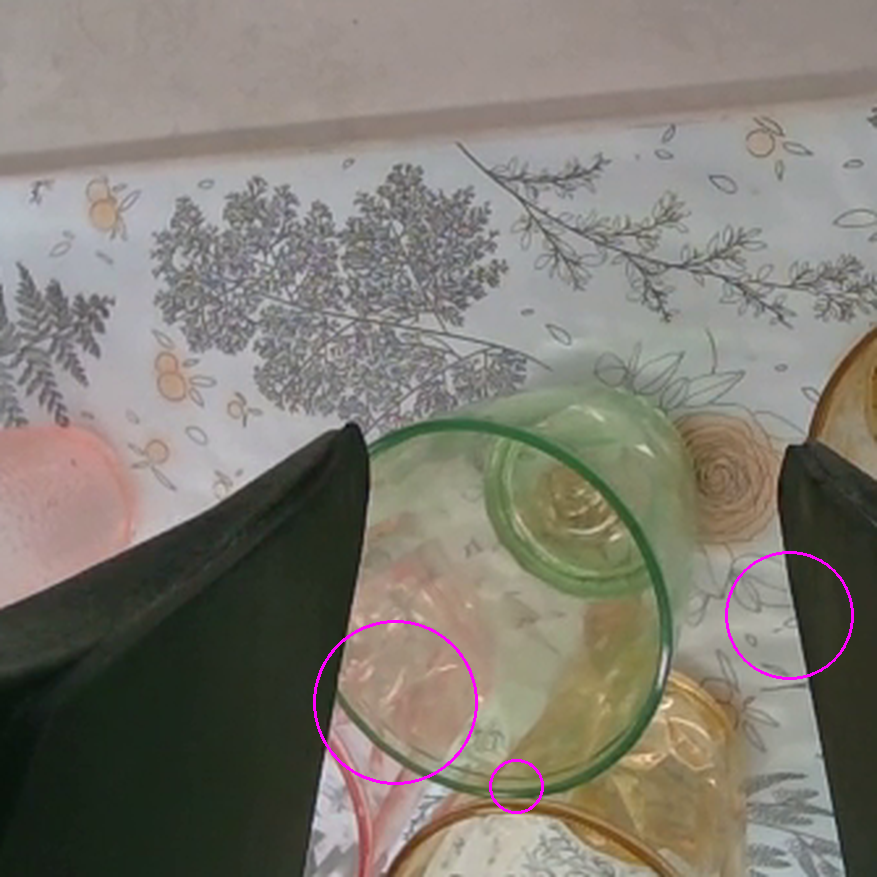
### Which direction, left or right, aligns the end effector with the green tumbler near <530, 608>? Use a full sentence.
Horizontally, the green tumbler near <530, 608> is offset from the gripper to the left.

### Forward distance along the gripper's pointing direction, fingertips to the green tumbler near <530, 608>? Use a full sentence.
Along the tool axis, the green tumbler near <530, 608> sits beyond the tool tip by 5 centimetres.

